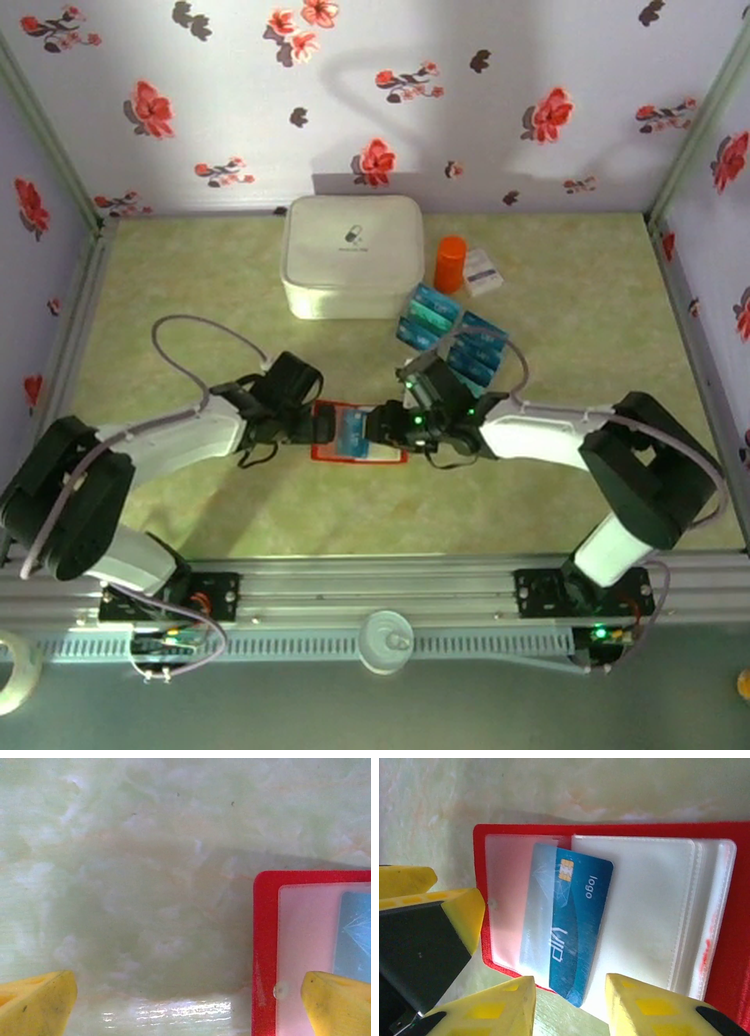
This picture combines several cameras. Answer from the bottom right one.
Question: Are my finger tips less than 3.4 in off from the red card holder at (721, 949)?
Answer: yep

